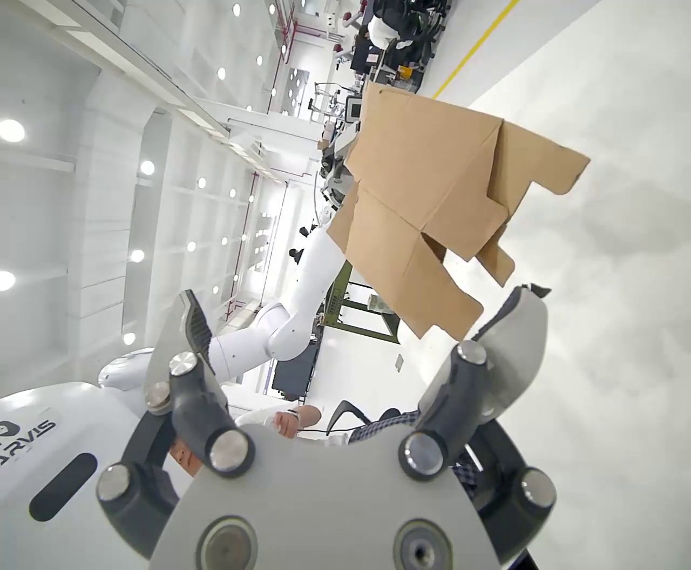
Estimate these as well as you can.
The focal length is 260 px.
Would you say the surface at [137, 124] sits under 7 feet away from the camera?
no

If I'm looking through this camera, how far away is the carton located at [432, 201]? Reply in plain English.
Somewhere near 0.6 feet.

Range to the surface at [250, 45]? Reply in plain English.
18.1 feet.

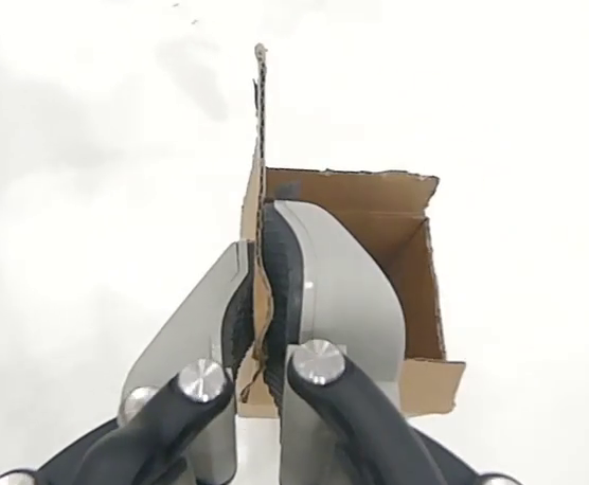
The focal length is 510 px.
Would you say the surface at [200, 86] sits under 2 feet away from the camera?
yes

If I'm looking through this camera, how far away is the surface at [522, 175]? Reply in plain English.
Somewhere near 1.1 feet.

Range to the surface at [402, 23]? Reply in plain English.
1.3 feet.

